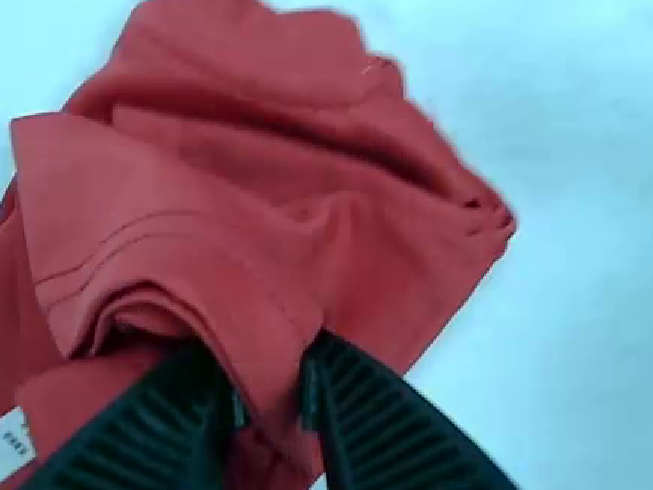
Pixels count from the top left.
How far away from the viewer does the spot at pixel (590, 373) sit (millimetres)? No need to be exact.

I'd say 209mm.

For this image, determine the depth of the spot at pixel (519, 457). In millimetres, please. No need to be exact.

It's about 217mm away.

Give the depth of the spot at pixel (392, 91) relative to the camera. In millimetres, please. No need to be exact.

Roughly 186mm.

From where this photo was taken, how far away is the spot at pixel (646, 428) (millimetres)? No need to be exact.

212mm.

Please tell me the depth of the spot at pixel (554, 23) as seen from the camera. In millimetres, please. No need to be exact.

Roughly 188mm.

